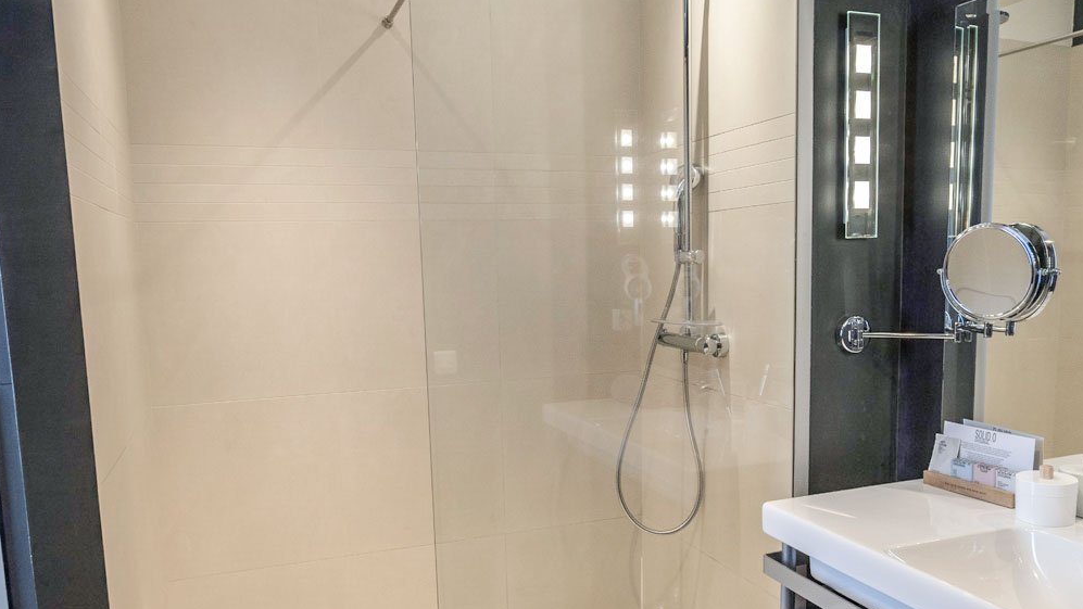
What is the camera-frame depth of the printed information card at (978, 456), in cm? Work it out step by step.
Edge pixels: (934, 443), (1038, 468)
Real size across the line of sight ≈ 22.2 cm
Size in pixels = √((1038 - 934)² + (468 - 443)²) = 107 px
Focal length ≈ 780 px
Depth = focal length × real size / size in pixels = 780 × 22.2 / 107 = 161.8 cm
